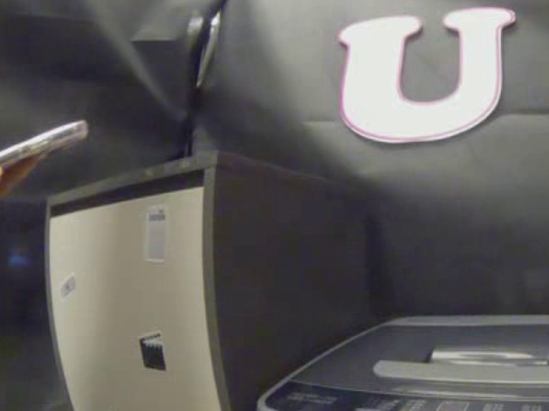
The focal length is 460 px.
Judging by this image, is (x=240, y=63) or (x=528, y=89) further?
(x=240, y=63)

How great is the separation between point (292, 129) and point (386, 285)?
219mm

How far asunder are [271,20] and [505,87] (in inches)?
12.32

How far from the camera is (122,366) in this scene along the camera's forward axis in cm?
35.6

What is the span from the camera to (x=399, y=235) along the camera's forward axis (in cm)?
43.6

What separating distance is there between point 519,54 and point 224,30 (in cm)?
37.9

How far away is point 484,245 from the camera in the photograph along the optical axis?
38.7 centimetres

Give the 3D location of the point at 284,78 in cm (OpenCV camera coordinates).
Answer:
(-0.1, -16.5, 53.1)

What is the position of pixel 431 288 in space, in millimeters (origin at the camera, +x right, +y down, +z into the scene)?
(147, 90, 412)

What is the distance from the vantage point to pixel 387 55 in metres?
0.47

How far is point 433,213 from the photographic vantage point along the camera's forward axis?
16.49 inches

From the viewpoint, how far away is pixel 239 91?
0.56m

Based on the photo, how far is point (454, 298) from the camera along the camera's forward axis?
398 mm

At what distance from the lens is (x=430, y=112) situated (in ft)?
1.42

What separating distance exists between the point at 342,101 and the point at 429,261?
218 millimetres

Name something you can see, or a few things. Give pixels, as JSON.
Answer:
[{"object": "phone", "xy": [4, 159]}]
